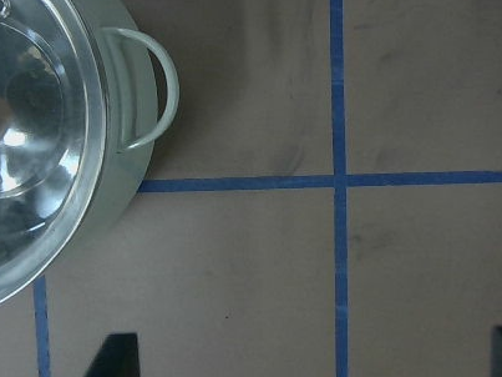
What vertical offset, in the gripper frame, lies between the pot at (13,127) and the gripper's approach axis? Answer in a sentence. Answer: On the wrist cam picture, the pot is away from where the fingers aim, vertically, by 0.036 m up.
In the left-right direction, how far is the pot from the fingers? Answer in a sentence. Answer: For the fingers to line up with the pot, the hand should shift 0.192 m left.
how much further does the gripper need to advance to be level with the pot
Answer in a sentence. Answer: Ignoring sideways offset, the pot is ahead of the fingertips along the approach axis by 0.251 m.
